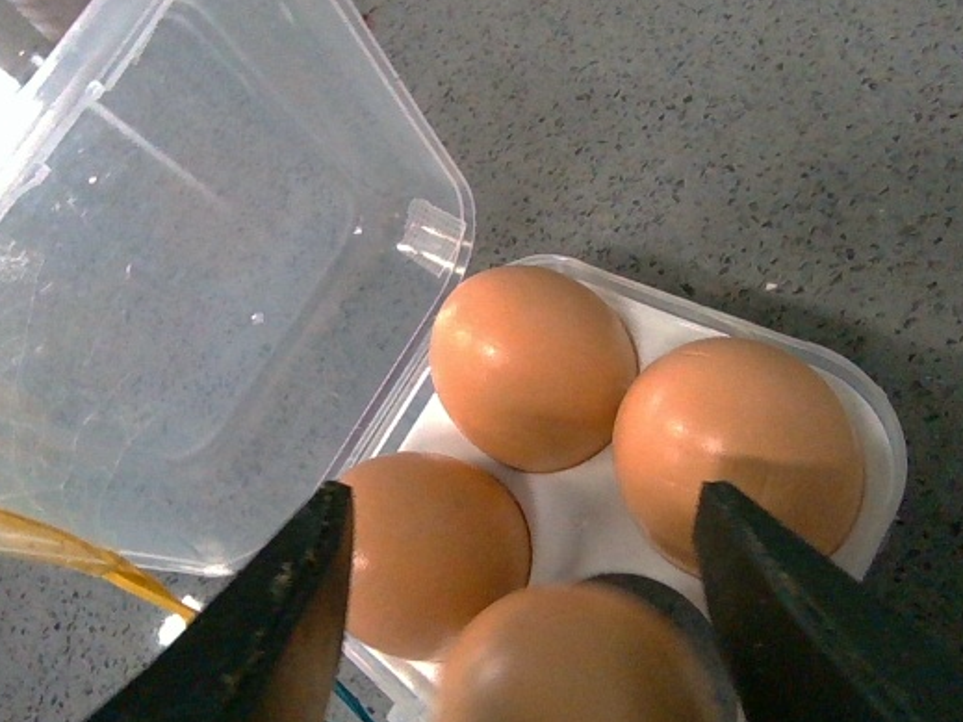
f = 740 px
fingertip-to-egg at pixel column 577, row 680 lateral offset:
0.7 cm right.
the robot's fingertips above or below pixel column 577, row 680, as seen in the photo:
Above.
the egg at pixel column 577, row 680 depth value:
8.5 cm.
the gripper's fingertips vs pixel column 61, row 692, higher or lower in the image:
Higher.
